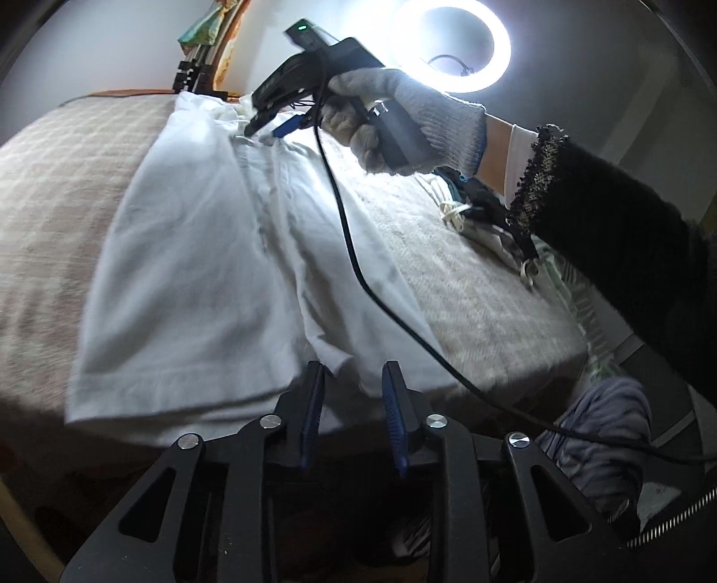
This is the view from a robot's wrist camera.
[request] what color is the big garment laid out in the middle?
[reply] white
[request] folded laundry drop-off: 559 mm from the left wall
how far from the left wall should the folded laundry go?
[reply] 559 mm
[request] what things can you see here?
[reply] there's a garment on a checked cover, a gloved hand holding a black device with a cable, a lit ring light and a black gripper.
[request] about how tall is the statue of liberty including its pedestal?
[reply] about 93 metres
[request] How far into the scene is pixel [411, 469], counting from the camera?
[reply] 6.4 cm
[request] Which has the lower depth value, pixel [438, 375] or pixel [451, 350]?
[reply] Pixel [438, 375]
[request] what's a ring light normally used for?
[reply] giving even light for photos or video
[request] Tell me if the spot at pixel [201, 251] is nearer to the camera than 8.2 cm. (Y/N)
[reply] N
